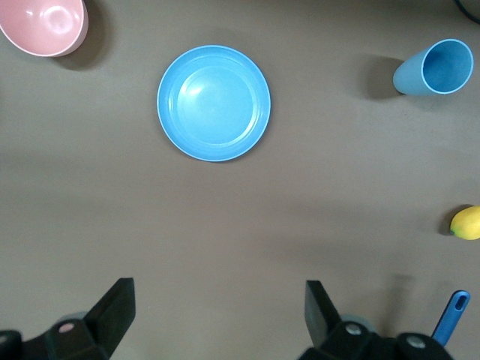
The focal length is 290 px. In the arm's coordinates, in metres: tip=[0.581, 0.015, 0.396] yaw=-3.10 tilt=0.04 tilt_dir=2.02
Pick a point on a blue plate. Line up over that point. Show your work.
Blue plate: pixel (214, 103)
Going straight down, the gripper lands at: (230, 181)
Offset right in the image ~ -0.027 m
Offset up in the image ~ 0.145 m
Image right, in the arm's axes = (cos(yaw), sin(yaw)) = (cos(-3.10), sin(-3.10)) = (-0.999, -0.042)
Image up, in the arm's axes = (-sin(yaw), cos(yaw)) = (0.042, -0.999)
Move = offset right * image right + offset up * image up = -0.027 * (-0.999, -0.042) + 0.145 * (0.042, -0.999) = (0.033, -0.144) m
Goal = tip + move = (0.581, 0.015) + (0.033, -0.144) = (0.614, -0.129) m
Distance to move = sqrt(0.033**2 + (-0.144)**2) = 0.148 m
Lined up already (within 0.02 m)? 0.148 >= 0.02, so no
